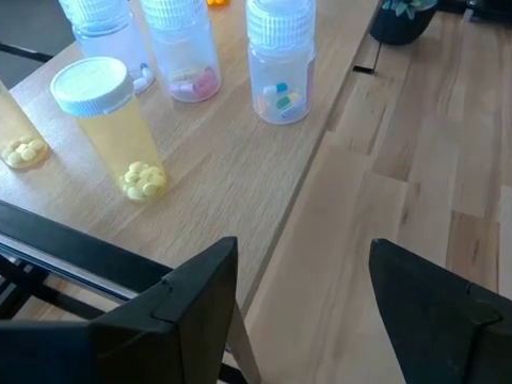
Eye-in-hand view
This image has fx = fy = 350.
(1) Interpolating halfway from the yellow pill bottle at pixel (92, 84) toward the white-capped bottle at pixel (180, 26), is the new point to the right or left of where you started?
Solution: right
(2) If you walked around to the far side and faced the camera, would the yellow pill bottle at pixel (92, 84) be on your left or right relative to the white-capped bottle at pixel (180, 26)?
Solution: right
